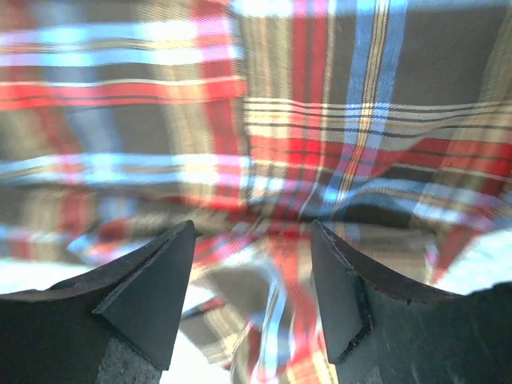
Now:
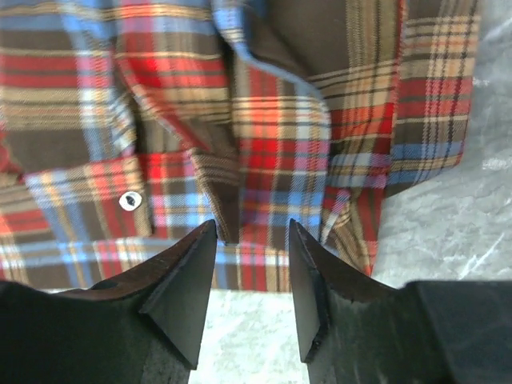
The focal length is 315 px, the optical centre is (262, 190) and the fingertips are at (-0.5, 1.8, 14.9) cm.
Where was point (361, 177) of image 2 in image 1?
[459, 213]
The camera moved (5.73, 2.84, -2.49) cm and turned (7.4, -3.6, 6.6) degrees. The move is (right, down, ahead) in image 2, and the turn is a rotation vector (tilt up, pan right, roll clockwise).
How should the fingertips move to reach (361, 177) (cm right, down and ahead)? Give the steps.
Same point in image 1: (459, 213)
Lens distortion: small
Without the rotation = (459, 213) rotated by (-7.4, 3.6, -6.6) degrees = (495, 231)
Shift in x = 495 − 361 = 134 px
Pixels from centre = 495 − 262 = 233 px
Depth = (focal length × move right − pixels from centre × move ahead) / shift = (315 × 5.73 − 233 × (-2.49)) / 134 = (1804.95 − (-580.17)) / 134 = 2385.12 / 134 = 17.8 cm
Right of the camera = (x − centre x) × depth / focal length = (361 − 262) × 17.8 / 315 = 5.6 cm
Down from the camera = (y − centre y) × depth / focal length = (177 − 190) × 17.8 / 315 = -0.7 cm
From the fingertips = (right, down, depth) − fingertips = (5.6, -0.7, 17.8) − (-0.5, 1.8, 14.9) = (6.1, -2.5, 2.9) cm
Would the fingertips close on that exact spot? no
